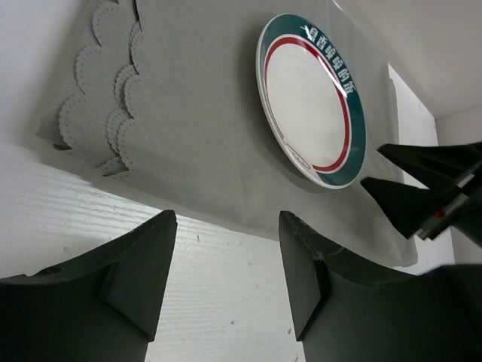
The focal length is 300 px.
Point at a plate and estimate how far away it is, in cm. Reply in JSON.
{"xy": [312, 103], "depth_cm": 34.6}
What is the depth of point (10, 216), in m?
0.154
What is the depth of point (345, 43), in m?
0.430
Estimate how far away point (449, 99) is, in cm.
71.4
